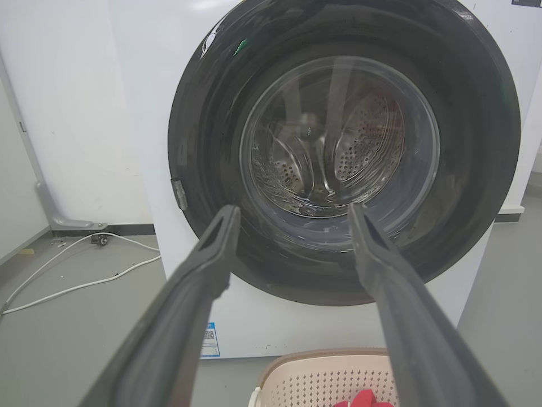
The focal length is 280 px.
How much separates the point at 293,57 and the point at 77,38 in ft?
2.921

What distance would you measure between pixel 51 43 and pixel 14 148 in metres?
0.384

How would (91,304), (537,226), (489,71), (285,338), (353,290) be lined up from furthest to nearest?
(537,226) > (91,304) > (285,338) > (353,290) > (489,71)

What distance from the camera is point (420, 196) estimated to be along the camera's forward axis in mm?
430

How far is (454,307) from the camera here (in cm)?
56.6

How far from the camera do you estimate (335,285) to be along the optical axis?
47.7cm

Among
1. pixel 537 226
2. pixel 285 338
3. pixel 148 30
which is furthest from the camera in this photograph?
pixel 537 226

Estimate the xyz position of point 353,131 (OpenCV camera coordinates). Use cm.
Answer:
(13.6, -11.9, 44.9)

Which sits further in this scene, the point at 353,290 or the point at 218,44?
the point at 353,290

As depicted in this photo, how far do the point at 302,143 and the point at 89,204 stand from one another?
1.039 metres

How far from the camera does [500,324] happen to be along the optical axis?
685mm

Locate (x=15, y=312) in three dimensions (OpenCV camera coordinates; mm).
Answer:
(-745, 318, 857)

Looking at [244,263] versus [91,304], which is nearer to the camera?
[244,263]

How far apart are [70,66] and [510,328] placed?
4.986 ft

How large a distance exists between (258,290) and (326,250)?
0.538 feet

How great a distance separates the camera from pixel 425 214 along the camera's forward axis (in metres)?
0.425

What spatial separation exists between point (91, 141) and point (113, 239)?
397 mm

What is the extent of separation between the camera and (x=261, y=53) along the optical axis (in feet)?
1.145

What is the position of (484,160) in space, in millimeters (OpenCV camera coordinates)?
(301, -61, 361)

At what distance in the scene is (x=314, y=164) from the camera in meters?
0.482

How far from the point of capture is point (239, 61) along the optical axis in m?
0.353

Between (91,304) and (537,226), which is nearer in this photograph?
(91,304)

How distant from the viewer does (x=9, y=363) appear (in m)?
0.707
